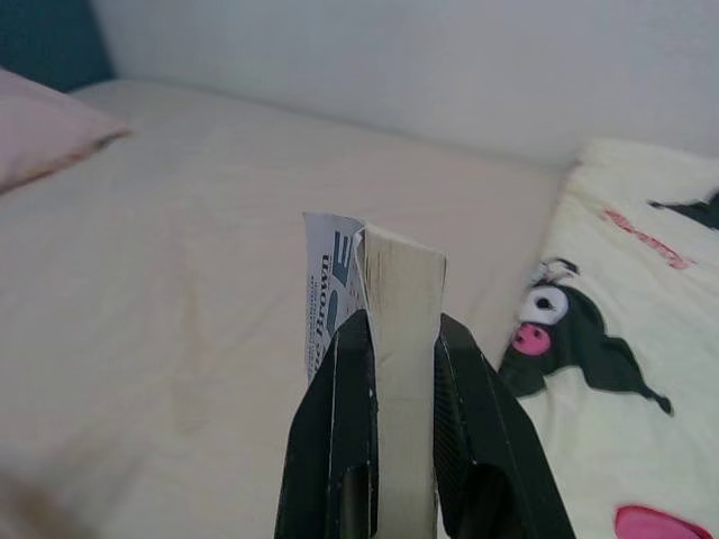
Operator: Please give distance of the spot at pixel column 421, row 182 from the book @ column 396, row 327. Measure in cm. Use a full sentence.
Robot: The 3D distance between the spot at pixel column 421, row 182 and the book @ column 396, row 327 comes to 79.8 centimetres.
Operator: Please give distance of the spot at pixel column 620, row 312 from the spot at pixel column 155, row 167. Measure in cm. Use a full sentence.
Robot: The 3D distance between the spot at pixel column 620, row 312 and the spot at pixel column 155, row 167 comes to 81.0 centimetres.
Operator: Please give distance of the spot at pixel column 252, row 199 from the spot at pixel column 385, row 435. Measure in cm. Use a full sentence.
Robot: The 3D distance between the spot at pixel column 252, row 199 and the spot at pixel column 385, row 435 comes to 77.0 centimetres.
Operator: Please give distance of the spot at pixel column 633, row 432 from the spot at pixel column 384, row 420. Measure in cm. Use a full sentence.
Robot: The 3D distance between the spot at pixel column 633, row 432 and the spot at pixel column 384, row 420 comes to 44.8 centimetres.
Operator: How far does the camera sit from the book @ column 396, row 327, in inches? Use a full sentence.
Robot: The book @ column 396, row 327 lies at roughly 3.3 inches from the camera.
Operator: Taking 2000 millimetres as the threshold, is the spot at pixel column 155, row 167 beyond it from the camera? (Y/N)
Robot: N.
